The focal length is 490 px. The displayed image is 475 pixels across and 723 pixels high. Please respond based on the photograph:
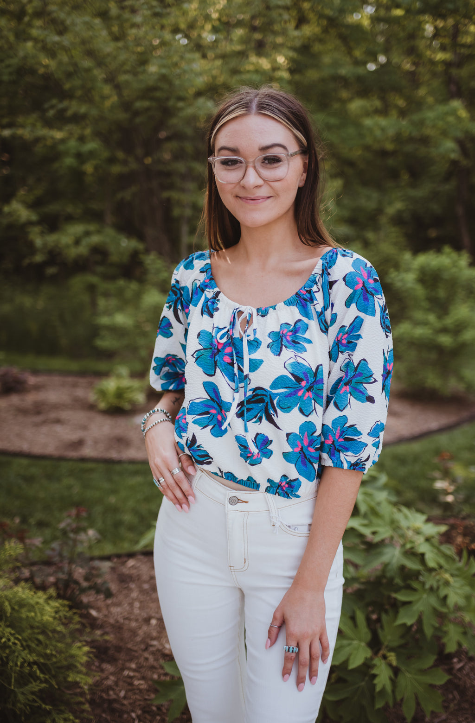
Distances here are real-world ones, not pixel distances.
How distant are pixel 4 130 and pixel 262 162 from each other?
170 inches

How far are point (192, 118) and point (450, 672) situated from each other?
17.3 ft

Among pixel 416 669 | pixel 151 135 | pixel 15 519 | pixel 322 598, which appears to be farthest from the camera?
pixel 151 135

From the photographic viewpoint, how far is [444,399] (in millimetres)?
6523

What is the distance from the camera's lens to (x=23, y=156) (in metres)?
5.64

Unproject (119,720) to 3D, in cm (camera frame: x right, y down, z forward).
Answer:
(-45, 137, 187)

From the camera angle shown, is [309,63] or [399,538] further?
[309,63]

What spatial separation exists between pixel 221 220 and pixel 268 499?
88 centimetres

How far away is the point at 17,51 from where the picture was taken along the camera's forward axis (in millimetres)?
3922

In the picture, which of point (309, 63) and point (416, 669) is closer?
point (416, 669)

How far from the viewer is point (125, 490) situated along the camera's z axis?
4.00 meters

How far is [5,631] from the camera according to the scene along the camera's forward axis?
157 cm

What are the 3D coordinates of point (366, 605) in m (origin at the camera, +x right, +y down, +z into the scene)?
(0.53, 0.99, 1.98)

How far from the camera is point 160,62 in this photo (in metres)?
4.23

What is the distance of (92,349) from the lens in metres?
8.96

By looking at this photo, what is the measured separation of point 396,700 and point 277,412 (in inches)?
53.3

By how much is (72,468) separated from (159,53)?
381cm

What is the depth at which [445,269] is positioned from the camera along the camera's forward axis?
20.0 feet

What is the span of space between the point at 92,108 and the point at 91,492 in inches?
144

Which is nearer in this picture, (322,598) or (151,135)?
(322,598)

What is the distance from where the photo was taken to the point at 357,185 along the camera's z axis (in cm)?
1003

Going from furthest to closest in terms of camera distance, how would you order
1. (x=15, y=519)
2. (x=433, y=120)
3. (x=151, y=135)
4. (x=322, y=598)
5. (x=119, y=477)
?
1. (x=433, y=120)
2. (x=151, y=135)
3. (x=119, y=477)
4. (x=15, y=519)
5. (x=322, y=598)

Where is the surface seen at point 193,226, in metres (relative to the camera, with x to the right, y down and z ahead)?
(-0.70, -2.13, 7.71)
